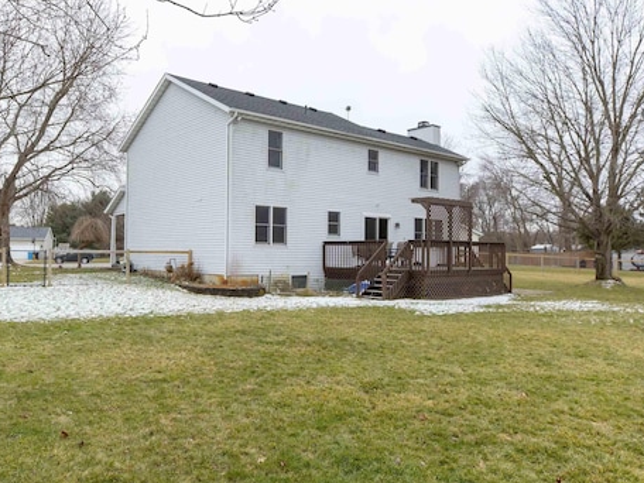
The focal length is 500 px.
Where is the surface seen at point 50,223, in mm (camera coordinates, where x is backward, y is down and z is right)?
(-51346, -1856, -28888)

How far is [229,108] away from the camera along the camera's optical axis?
14253mm

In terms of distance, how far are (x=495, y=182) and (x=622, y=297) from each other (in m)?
8.29

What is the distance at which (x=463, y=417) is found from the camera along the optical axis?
4.44 meters

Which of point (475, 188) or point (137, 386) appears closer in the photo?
point (137, 386)

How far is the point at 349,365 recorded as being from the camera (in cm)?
607

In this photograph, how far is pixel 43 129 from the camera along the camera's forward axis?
22.9 m

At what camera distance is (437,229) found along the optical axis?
49.5 ft

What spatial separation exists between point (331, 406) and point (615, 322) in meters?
8.23

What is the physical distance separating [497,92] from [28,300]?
1892cm

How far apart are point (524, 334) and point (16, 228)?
55.8 m

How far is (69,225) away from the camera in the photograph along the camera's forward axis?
161 feet

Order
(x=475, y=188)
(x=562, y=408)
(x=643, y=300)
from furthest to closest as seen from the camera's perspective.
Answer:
(x=475, y=188), (x=643, y=300), (x=562, y=408)

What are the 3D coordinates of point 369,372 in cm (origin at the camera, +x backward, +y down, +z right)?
(-578, 147, 52)

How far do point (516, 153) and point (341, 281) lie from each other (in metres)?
10.1

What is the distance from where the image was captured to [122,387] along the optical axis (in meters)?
4.84

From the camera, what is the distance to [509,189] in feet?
71.1

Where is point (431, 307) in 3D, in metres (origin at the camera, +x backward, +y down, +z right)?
(-12.14, 1.54, 2.54)

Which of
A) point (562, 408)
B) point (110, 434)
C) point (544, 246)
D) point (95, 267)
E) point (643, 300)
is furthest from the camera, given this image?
point (544, 246)

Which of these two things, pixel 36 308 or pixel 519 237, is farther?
pixel 519 237

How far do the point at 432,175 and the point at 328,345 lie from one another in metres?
15.3

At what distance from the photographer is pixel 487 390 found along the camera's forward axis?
17.2 ft

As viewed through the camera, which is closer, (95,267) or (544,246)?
(95,267)
